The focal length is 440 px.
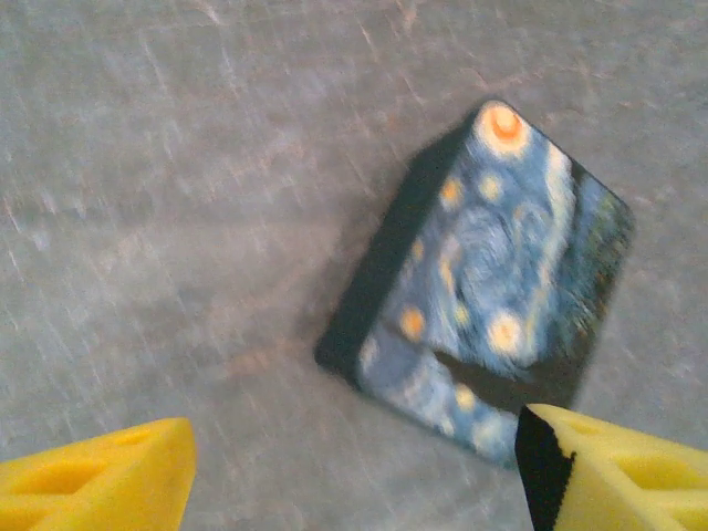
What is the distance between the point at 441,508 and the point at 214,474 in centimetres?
15.1

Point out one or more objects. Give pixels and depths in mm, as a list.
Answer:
- box (488, 288): 222 mm

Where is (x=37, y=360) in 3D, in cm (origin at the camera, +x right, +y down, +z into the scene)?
(-15.5, 4.7, 21.4)

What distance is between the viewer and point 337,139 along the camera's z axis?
0.281 meters

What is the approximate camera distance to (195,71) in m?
0.253

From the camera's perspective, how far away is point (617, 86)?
1.242ft

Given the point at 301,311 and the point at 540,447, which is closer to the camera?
the point at 540,447

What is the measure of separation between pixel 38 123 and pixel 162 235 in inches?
3.24

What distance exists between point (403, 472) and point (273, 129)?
0.231m

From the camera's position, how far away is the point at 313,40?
0.920 ft

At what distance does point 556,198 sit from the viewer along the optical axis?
24.3 centimetres

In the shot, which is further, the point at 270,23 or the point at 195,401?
the point at 270,23

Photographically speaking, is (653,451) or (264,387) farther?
(264,387)

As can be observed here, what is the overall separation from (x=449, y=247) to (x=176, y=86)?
179 millimetres

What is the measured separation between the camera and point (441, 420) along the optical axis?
20.7cm

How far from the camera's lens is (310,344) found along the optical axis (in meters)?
0.264

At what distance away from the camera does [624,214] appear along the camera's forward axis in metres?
0.262

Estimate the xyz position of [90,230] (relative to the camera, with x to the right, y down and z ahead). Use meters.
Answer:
(-0.136, -0.019, 0.227)
